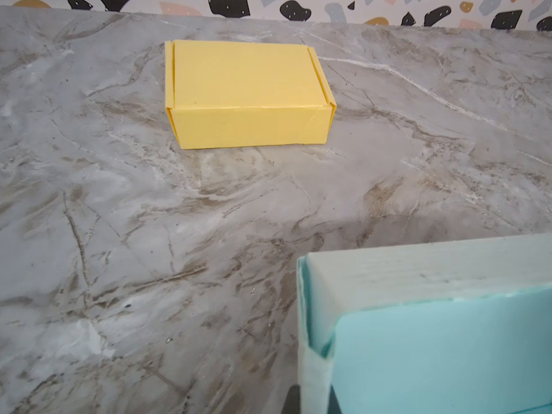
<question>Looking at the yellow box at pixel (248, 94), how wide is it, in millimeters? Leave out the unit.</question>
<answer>108</answer>
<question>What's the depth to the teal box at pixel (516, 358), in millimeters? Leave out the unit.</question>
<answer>138</answer>
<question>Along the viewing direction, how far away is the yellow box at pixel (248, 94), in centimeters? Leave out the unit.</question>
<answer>26.5</answer>
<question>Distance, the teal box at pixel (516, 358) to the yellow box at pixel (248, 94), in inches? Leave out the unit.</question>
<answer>10.6</answer>
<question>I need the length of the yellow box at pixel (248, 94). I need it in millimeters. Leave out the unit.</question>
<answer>152</answer>
